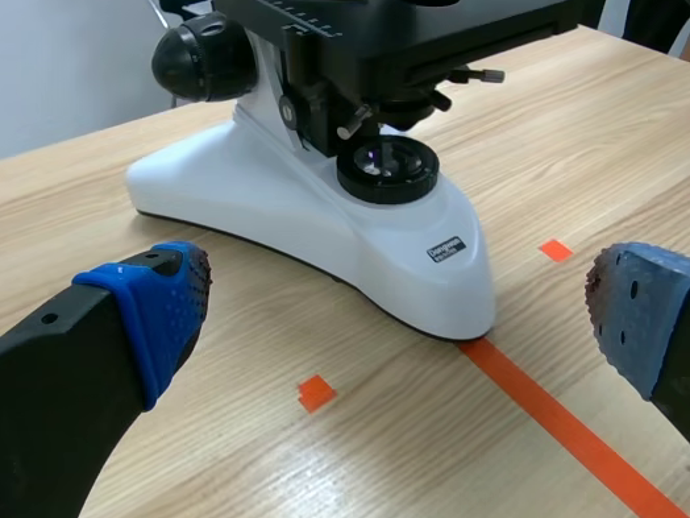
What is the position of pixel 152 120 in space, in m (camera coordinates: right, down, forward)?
(-0.202, -0.145, 0.550)

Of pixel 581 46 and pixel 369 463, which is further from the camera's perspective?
pixel 581 46

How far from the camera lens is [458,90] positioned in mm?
586

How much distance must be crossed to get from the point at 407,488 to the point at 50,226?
0.347m

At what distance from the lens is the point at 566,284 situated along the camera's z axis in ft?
1.192

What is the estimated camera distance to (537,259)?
1.257 feet

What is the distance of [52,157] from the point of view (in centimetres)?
50.1

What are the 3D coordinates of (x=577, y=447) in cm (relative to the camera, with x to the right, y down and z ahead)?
(12.6, 10.2, 27.3)

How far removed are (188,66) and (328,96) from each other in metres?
0.095

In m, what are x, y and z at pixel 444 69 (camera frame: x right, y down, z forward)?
(0.042, -0.080, 0.220)

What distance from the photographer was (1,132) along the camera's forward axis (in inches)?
49.79

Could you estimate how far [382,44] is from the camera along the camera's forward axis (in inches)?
8.09

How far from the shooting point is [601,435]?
0.278 meters

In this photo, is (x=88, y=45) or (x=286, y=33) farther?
(x=88, y=45)

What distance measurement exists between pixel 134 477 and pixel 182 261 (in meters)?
0.208

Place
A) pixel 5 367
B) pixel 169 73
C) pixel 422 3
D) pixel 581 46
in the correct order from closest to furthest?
1. pixel 5 367
2. pixel 422 3
3. pixel 169 73
4. pixel 581 46

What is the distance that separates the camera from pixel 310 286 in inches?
14.38

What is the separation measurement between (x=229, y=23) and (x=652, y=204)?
0.360 m

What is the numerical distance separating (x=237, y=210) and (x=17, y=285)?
0.169 m

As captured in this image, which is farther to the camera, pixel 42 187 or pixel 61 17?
pixel 61 17

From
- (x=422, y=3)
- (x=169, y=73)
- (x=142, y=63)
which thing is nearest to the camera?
(x=422, y=3)

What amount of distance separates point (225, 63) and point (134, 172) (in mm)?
121

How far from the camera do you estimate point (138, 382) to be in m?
0.100
